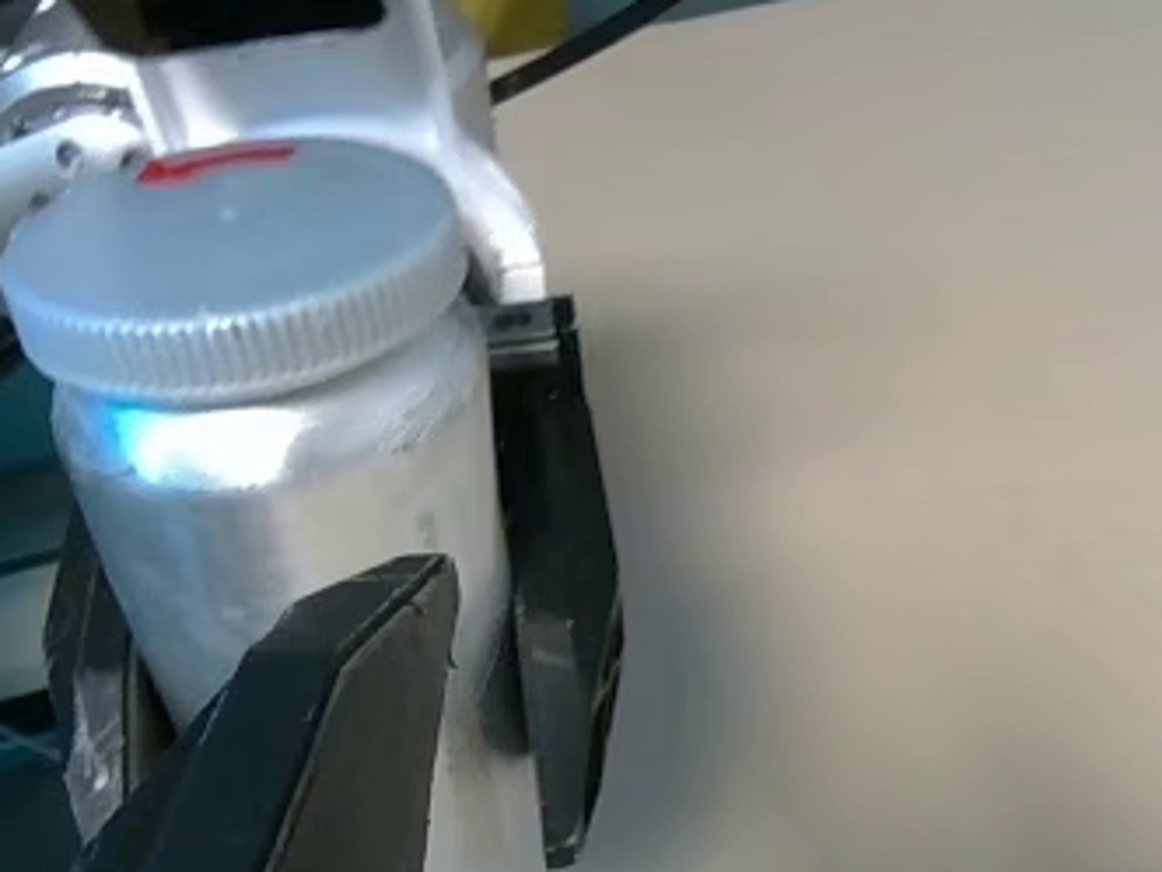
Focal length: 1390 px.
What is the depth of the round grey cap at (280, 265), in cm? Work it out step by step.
Actual span ≈ 5.0 cm
Opposite edges: (11, 315), (459, 233)
Span in pixels = sqrt((459 - 11)^2 + (315 - 233)^2) = 455 px
Depth = focal length * actual span / span in pixels = 1390 * 5.0 / 455 = 15.3 cm
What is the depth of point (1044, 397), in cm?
43.9
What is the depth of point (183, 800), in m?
0.09
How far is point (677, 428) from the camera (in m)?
0.45
